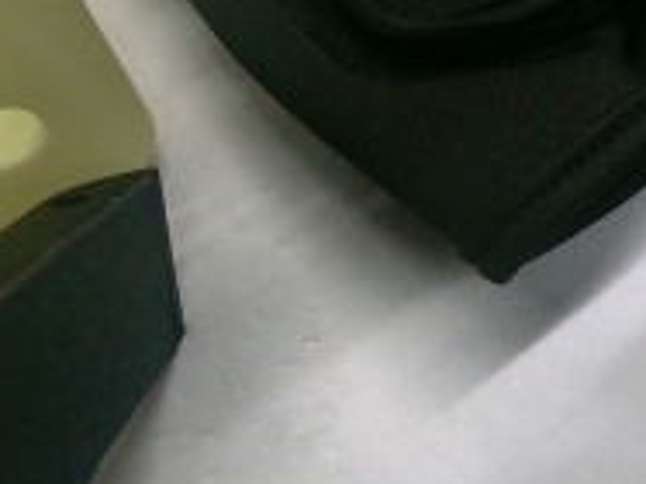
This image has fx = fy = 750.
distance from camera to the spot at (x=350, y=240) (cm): 10
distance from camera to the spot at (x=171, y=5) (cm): 12
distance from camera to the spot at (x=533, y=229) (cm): 7
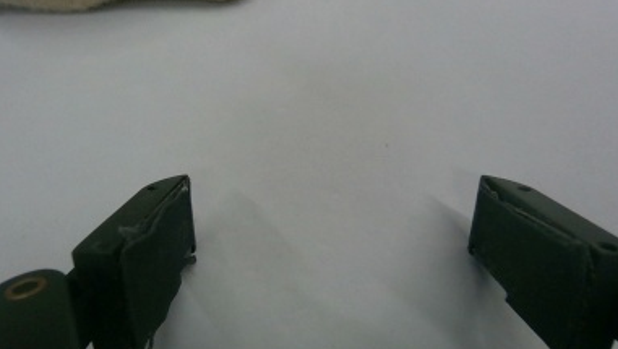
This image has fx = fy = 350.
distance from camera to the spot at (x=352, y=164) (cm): 12
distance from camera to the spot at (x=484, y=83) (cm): 14
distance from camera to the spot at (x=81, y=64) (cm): 14
